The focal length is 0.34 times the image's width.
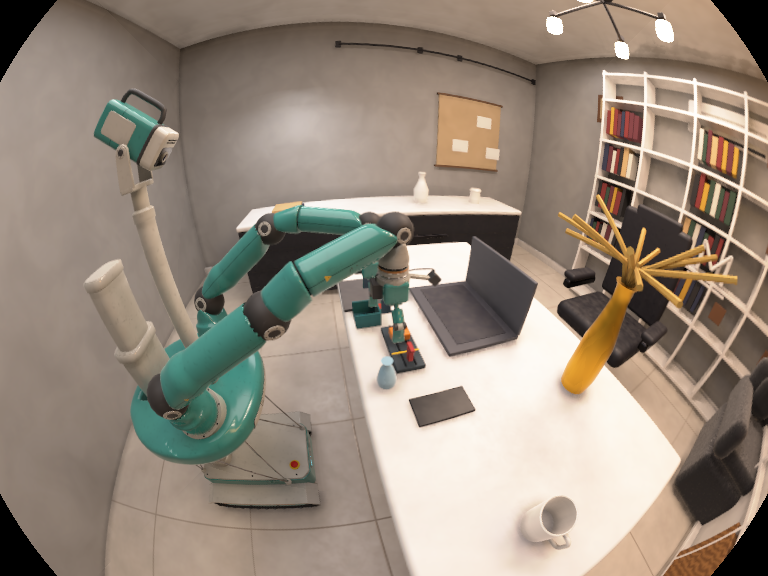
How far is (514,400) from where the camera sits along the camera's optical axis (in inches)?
24.64

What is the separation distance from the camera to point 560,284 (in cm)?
268.4

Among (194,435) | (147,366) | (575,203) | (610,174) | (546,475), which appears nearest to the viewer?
(546,475)

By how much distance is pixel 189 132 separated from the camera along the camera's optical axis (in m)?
1.950

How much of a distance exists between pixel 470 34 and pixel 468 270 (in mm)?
3004

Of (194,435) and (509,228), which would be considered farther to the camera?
(509,228)

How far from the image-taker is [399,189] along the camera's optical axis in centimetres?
294.8

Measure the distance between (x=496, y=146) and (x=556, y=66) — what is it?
5.080 ft

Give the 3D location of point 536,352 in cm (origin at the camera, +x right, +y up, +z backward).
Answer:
(52.5, -22.2, -78.0)

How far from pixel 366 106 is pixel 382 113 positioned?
7.65 inches

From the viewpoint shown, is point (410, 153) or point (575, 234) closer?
point (575, 234)

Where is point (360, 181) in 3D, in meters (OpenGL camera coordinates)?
(-0.265, 1.203, -2.793)

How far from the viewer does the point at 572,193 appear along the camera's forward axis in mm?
2514

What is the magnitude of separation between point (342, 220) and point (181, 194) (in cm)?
270.3

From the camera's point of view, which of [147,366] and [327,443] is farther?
[327,443]

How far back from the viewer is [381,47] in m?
1.999

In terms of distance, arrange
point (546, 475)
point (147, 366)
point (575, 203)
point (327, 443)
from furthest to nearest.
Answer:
point (575, 203) → point (327, 443) → point (147, 366) → point (546, 475)

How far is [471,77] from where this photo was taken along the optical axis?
2.343 meters

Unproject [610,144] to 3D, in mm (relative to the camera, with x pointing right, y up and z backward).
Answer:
(2295, 1454, -1664)

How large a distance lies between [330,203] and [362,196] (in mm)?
578

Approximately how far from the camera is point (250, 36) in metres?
1.579

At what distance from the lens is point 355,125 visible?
2444 millimetres

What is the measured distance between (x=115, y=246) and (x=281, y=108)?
204.7cm
